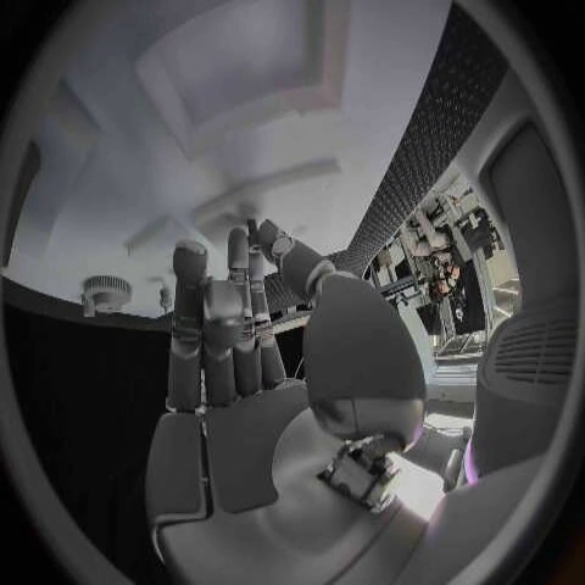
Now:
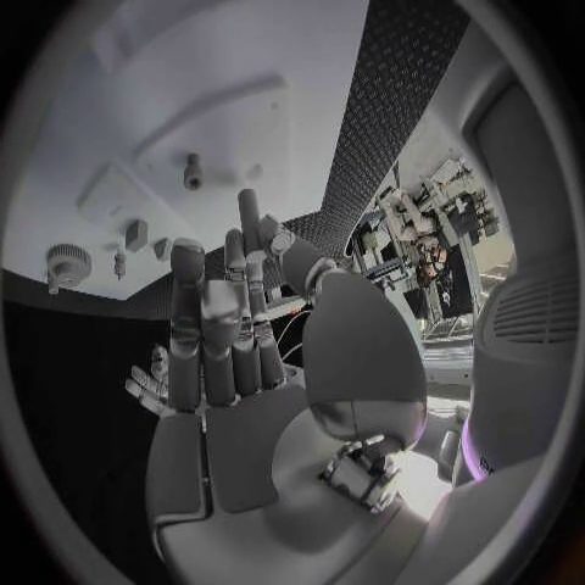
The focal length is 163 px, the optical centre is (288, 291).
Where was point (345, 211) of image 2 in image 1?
[368, 246]
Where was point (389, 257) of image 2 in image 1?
[403, 274]
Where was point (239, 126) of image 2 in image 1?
[296, 195]
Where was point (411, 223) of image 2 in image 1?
[424, 238]
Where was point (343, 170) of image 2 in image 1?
[371, 217]
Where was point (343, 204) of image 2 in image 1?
[367, 241]
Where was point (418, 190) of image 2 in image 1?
[432, 205]
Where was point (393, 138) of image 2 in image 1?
[417, 190]
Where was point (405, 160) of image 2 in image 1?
hidden
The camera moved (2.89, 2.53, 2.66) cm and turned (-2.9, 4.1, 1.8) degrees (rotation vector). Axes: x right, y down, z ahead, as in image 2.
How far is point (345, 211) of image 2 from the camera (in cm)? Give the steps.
Match in image 1: (368, 246)
Lens distortion: too large to triangulate
Depth by eye ≈ 26.4 cm
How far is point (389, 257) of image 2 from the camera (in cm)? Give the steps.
Match in image 1: (403, 274)
Lens distortion: too large to triangulate
Depth by eye ≈ 120.1 cm
